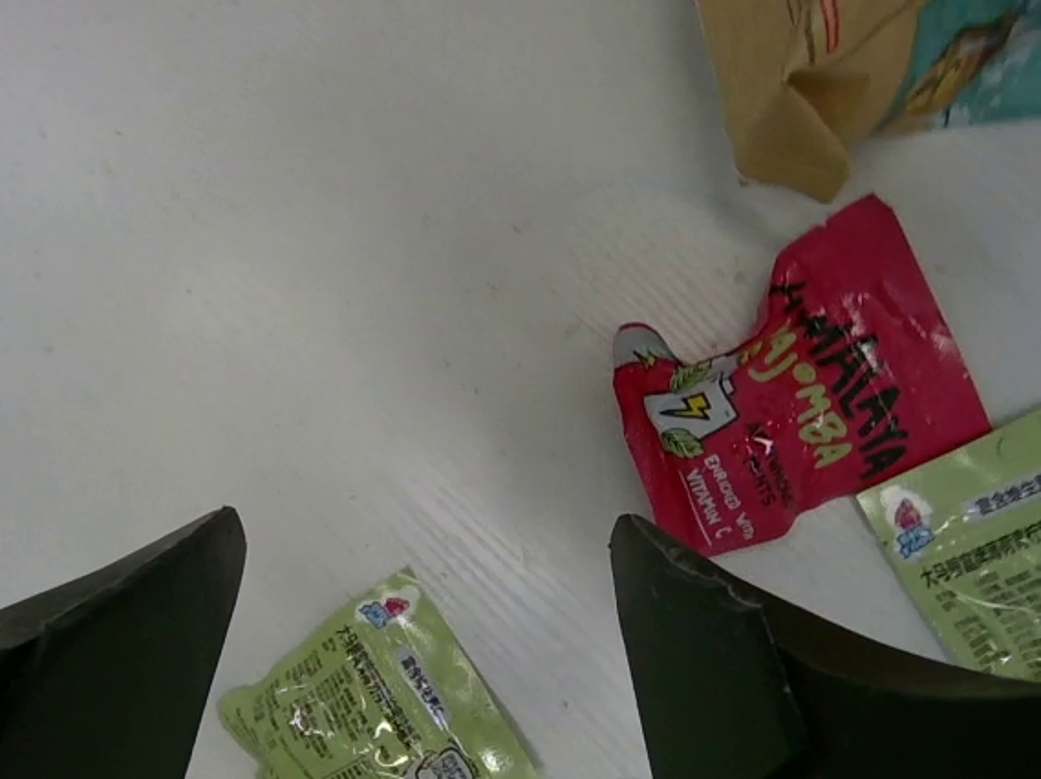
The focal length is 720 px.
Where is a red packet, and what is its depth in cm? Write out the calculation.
Location: (847, 392)
Edges: (636, 460), (937, 310)
Size in the image = sqrt((937 - 636)^2 + (460 - 310)^2) = 336 px
Physical size: about 9.7 cm
Depth = focal length * physical size / size in the image = 720 * 9.7 / 336 = 20.8 cm
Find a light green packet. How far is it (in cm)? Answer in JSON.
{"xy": [379, 739], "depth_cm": 26.0}
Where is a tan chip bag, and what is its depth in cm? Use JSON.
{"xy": [811, 72], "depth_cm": 14.7}
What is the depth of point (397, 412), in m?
0.264
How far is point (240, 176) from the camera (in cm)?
27.3
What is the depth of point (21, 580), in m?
0.314
